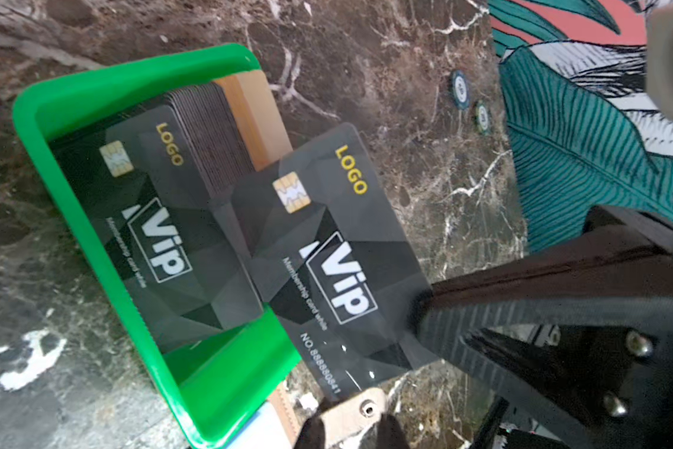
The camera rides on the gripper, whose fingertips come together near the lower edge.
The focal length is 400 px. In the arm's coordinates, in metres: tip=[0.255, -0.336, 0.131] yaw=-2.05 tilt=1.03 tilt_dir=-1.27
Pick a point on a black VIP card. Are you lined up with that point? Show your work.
Black VIP card: at (309, 223)
Where the gripper would land, going straight down: (182, 390)
Error right in the image ≈ 0.011 m
Error up in the image ≈ 0.052 m
Image right, in the arm's axes = (cos(yaw), sin(yaw)) = (cos(-2.05), sin(-2.05)) = (-0.461, -0.887)
Image up, in the arm's axes = (-sin(yaw), cos(yaw)) = (0.887, -0.461)
Move = error right × image right + error up × image up = 0.011 × (-0.461, -0.887) + 0.052 × (0.887, -0.461) = (0.041, -0.034) m
New position = tip + move = (0.255, -0.336) + (0.041, -0.034) = (0.296, -0.370) m
Length of the move = √(0.041² + (-0.034)²) = 0.053 m
Lined up (within 0.02 m)? 0.053 ≥ 0.02, so no
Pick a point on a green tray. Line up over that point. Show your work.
Green tray: at (214, 380)
Where the gripper would land, going straight down: (182, 390)
Error right in the image ≈ 0.028 m
Error up in the image ≈ -0.004 m
Image right, in the arm's axes = (cos(yaw), sin(yaw)) = (cos(-2.05), sin(-2.05)) = (-0.461, -0.887)
Image up, in the arm's axes = (-sin(yaw), cos(yaw)) = (0.887, -0.461)
Move = error right × image right + error up × image up = 0.028 × (-0.461, -0.887) + (-0.004) × (0.887, -0.461) = (-0.016, -0.023) m
New position = tip + move = (0.255, -0.336) + (-0.016, -0.023) = (0.239, -0.359) m
Length of the move = √((-0.016)² + (-0.023)²) = 0.028 m
Lined up to begin with (within 0.02 m)? 0.028 ≥ 0.02, so no
